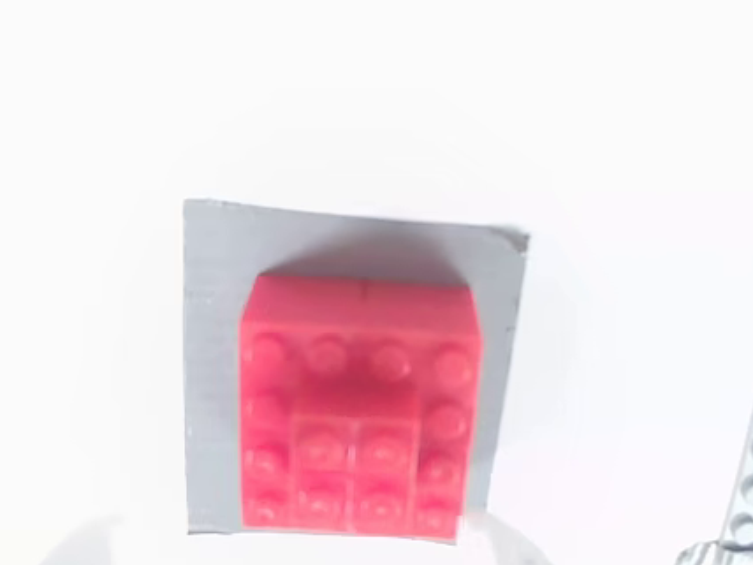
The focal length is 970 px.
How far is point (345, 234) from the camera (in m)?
0.14
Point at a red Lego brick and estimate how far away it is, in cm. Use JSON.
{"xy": [359, 370], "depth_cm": 12.6}
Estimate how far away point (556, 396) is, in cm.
15.1
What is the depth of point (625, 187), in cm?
13.6
